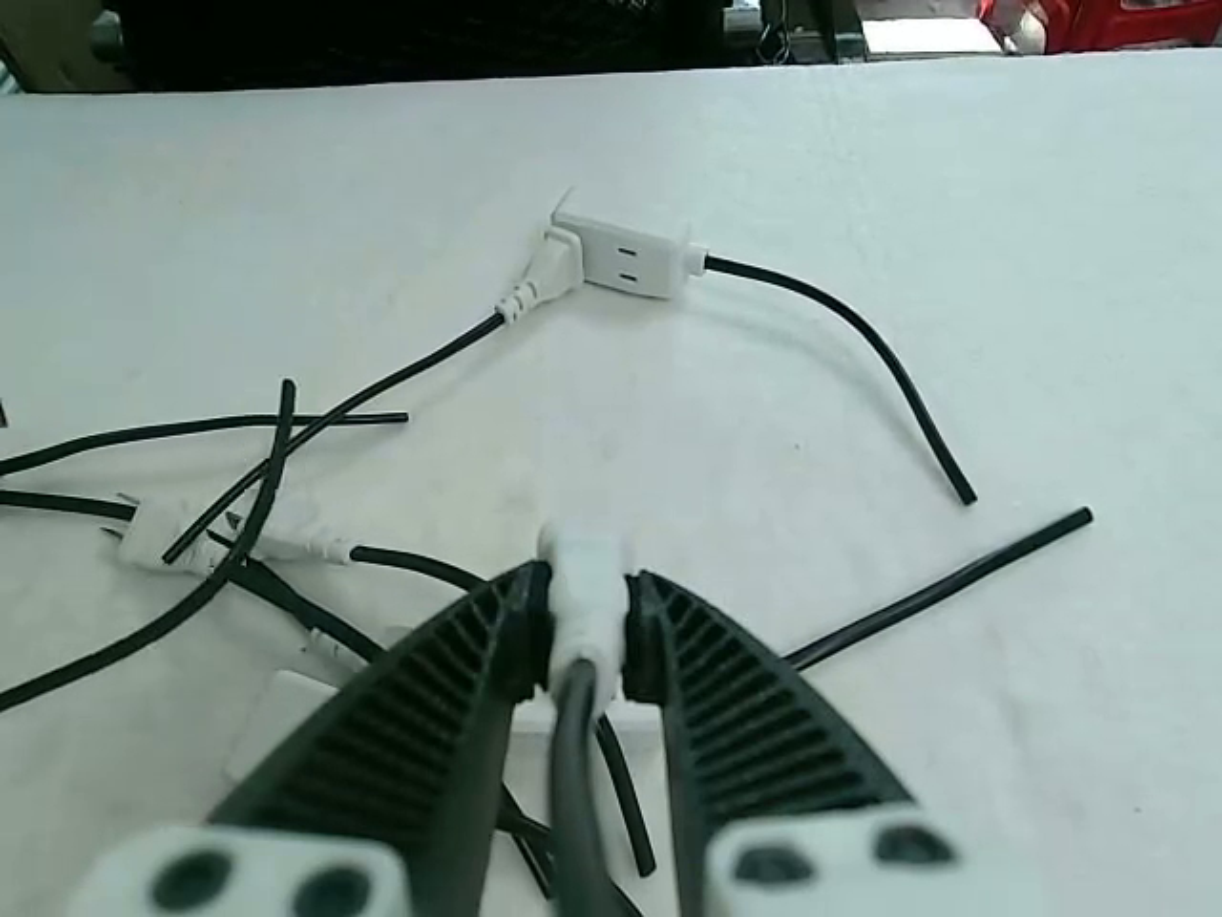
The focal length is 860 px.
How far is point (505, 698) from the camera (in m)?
0.113
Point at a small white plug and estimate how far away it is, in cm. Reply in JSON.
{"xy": [554, 272], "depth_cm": 28.7}
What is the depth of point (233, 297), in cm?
32.0
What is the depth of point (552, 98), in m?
0.384
